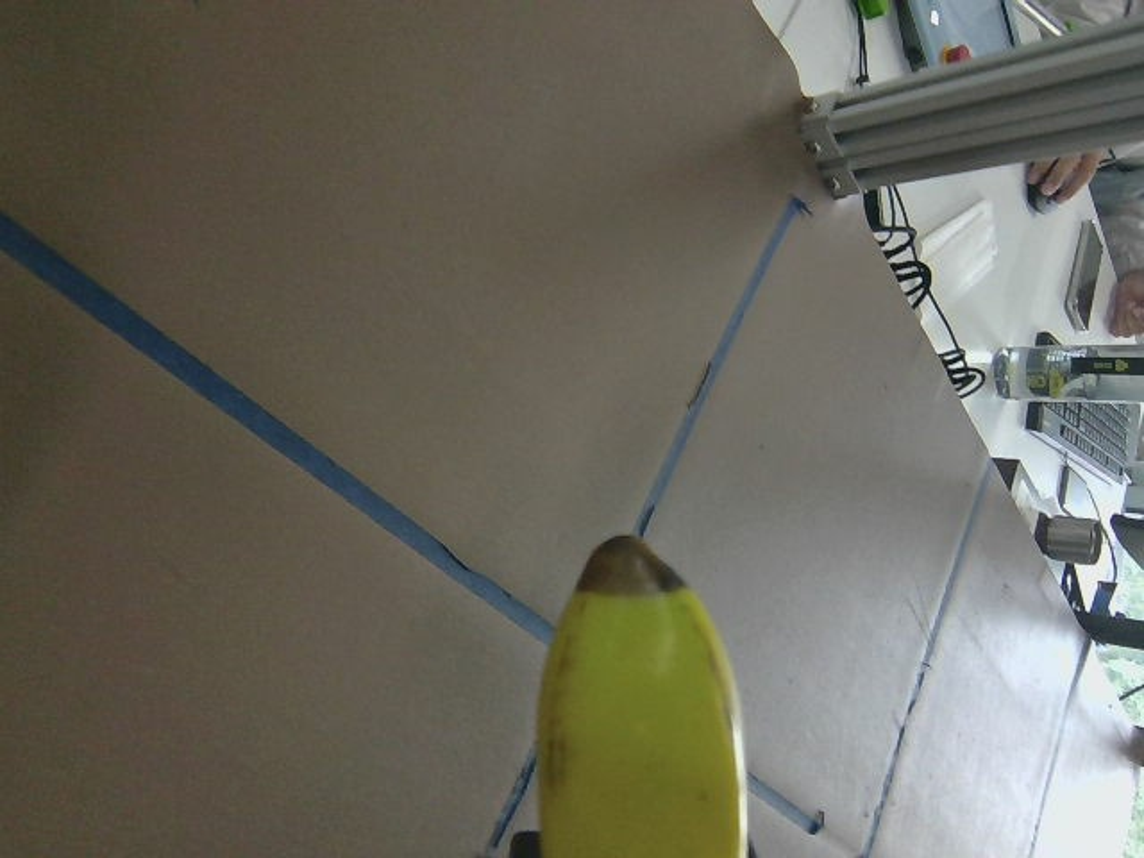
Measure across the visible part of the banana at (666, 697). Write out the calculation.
Real size ~ 3.2 cm
Edge pixels: (540, 697), (735, 697)
Size in pixels = 735 - 540 = 195 px
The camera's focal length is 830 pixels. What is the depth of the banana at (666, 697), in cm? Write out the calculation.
Depth = focal length * real size / size in pixels = 830 * 3.2 / 195 = 13.6 cm
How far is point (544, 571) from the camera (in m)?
0.431
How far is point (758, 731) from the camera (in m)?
0.569
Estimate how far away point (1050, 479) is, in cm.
122.5
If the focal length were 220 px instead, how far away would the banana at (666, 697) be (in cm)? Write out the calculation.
Depth = focal length * real size / size in pixels = 220 * 3.2 / 195 = 3.6 cm
